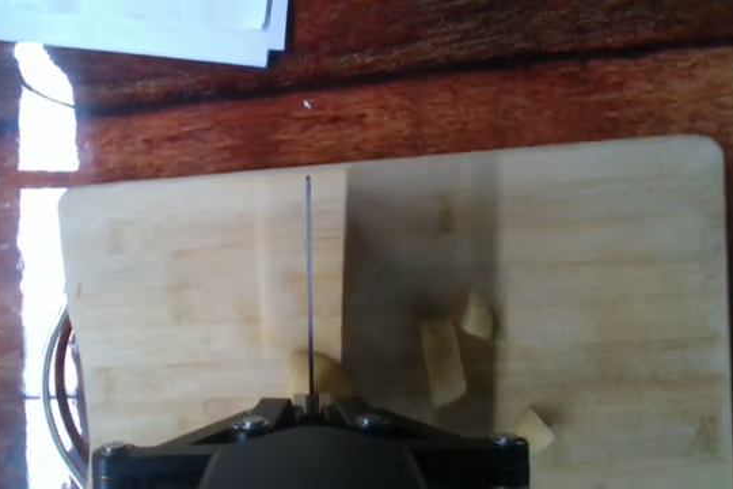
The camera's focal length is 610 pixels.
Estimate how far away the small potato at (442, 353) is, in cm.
29.4
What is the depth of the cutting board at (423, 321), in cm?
31.1
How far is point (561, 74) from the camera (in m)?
0.312
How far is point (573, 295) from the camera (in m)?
0.303
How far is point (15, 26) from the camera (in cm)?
34.2
